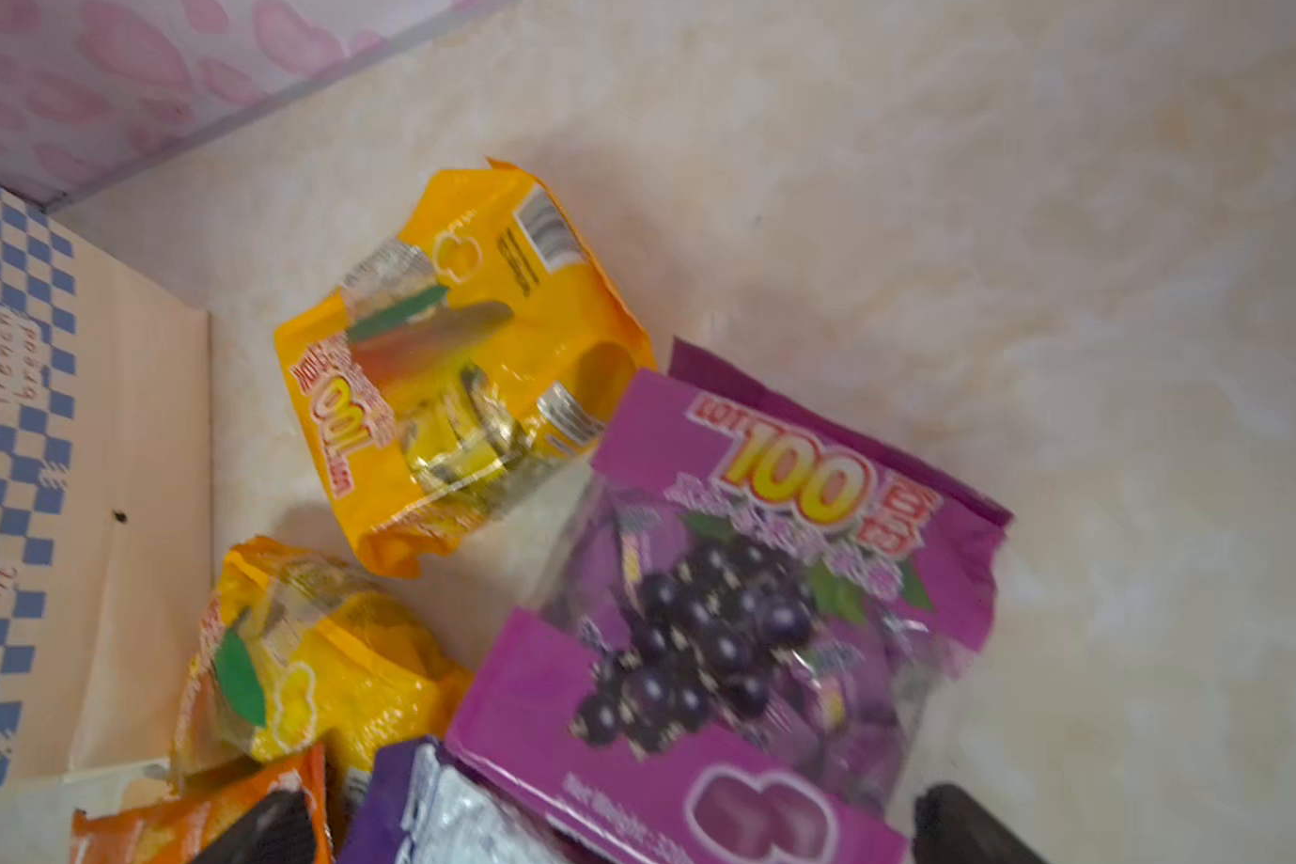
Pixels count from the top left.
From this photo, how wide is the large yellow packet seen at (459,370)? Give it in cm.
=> I'd put it at 15.3 cm.
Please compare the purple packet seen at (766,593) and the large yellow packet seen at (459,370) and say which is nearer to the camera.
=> That's the purple packet.
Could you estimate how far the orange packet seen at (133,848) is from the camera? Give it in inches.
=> Its depth is about 9.7 in.
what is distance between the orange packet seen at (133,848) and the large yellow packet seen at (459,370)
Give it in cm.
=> Approximately 21.7 cm.
